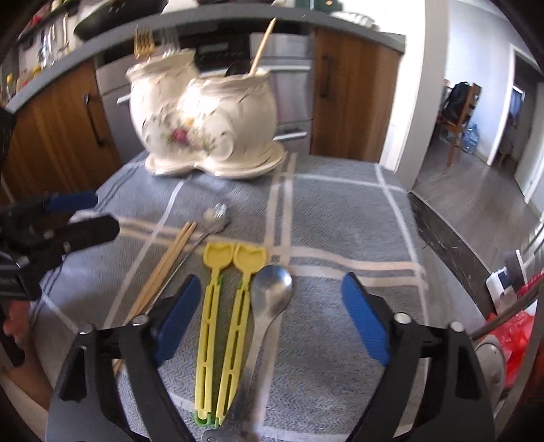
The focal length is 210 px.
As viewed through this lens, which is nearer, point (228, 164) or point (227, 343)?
point (227, 343)

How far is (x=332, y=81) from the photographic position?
536 mm

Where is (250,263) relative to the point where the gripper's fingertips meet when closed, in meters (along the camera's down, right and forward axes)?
(-0.006, -0.015, 0.027)

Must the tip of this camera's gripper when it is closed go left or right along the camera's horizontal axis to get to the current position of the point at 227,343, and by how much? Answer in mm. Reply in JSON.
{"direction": "left", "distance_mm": 27}

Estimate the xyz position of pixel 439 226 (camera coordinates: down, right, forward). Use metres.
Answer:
(0.020, 0.901, 0.840)

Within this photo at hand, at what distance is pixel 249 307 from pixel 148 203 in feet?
0.559

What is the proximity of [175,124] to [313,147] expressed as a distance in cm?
59.7

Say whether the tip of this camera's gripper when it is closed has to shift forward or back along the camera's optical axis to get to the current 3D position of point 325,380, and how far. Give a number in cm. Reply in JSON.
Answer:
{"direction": "back", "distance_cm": 3.4}

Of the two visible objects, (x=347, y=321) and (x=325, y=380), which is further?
(x=347, y=321)

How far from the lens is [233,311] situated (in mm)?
127

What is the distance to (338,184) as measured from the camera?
0.737 feet

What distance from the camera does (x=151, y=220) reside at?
19.4cm

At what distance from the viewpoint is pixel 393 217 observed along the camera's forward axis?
0.609ft

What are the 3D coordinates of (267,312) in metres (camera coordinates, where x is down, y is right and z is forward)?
(0.059, -0.001, 0.130)

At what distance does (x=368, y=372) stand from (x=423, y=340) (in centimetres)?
6.4

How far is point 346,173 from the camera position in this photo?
0.241 m

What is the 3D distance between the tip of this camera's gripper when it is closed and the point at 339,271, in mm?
55

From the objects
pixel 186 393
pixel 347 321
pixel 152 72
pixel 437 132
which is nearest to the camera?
pixel 186 393

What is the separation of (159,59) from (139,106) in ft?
0.181

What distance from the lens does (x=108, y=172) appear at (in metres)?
0.437

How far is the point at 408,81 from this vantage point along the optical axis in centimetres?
55.1

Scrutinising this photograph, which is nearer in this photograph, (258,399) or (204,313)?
(258,399)

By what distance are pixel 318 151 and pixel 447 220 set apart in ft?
2.914

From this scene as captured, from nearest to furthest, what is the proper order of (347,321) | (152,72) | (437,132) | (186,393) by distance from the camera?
1. (186,393)
2. (347,321)
3. (152,72)
4. (437,132)

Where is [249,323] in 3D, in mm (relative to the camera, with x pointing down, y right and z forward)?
(65, -13, 125)

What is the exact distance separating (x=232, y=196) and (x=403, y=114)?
869mm

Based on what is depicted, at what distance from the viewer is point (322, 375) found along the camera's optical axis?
3.86 inches
